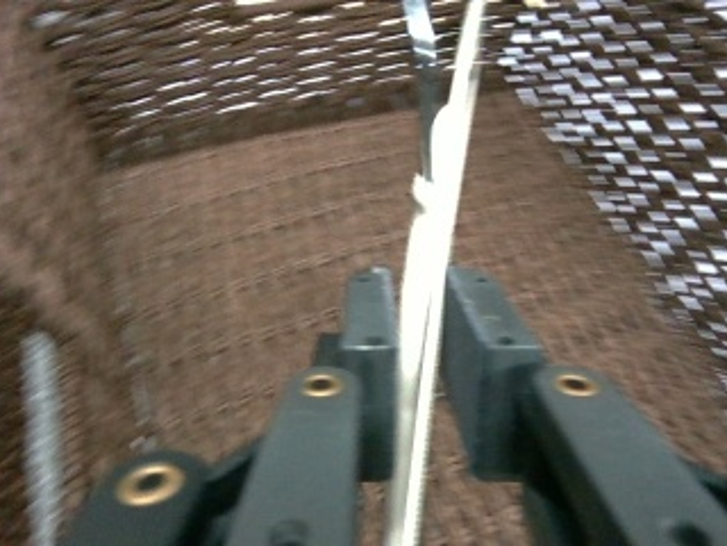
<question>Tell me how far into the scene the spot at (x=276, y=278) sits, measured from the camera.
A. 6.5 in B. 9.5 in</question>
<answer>B.</answer>
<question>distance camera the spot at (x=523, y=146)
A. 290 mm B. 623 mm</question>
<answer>A.</answer>
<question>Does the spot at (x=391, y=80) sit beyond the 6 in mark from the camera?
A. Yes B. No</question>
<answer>A.</answer>
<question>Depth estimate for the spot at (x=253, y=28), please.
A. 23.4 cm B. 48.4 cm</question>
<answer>A.</answer>
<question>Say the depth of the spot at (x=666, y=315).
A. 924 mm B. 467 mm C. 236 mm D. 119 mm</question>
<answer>C.</answer>
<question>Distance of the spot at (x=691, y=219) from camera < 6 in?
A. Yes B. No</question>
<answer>B.</answer>
